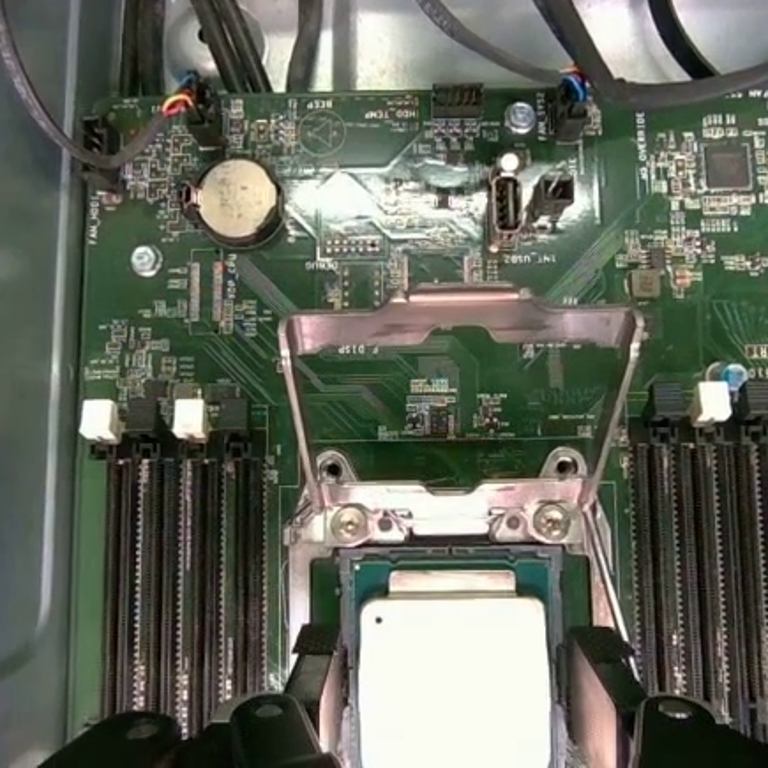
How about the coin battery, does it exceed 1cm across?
Yes
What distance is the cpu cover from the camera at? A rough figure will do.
Approximately 11cm
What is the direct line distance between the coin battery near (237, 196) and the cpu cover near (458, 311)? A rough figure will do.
Approximately 8cm
